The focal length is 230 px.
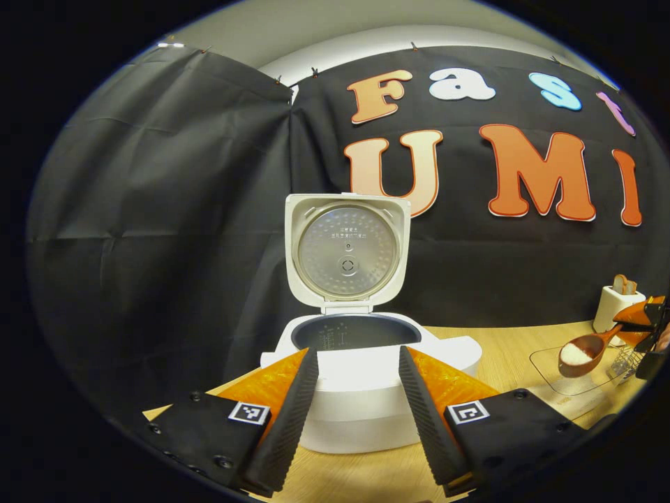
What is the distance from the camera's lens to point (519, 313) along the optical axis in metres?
0.486

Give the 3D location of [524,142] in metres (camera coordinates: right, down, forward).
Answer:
(0.511, -0.352, 0.375)

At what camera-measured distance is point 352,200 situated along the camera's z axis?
40.2cm

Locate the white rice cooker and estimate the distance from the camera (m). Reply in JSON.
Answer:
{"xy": [364, 391], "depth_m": 0.129}

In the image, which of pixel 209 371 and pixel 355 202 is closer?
pixel 355 202

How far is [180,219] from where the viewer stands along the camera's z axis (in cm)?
55.3

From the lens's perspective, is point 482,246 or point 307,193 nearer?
point 482,246

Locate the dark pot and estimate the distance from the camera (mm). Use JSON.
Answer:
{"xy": [356, 333], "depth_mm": 433}

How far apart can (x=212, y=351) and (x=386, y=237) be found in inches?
26.52

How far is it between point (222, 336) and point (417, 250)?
2.289ft

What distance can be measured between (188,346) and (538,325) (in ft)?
3.658

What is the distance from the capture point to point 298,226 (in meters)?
0.419

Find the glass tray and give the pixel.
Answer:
(562, 388)

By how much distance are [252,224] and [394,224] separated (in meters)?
0.550

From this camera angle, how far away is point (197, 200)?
599mm

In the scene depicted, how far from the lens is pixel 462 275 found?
0.560 metres

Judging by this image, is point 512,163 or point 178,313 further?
point 178,313

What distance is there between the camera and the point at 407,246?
0.422 m

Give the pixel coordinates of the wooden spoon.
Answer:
(580, 353)

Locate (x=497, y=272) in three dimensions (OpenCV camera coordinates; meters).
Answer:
(0.455, 0.065, 0.504)

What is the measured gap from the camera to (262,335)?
73.0cm
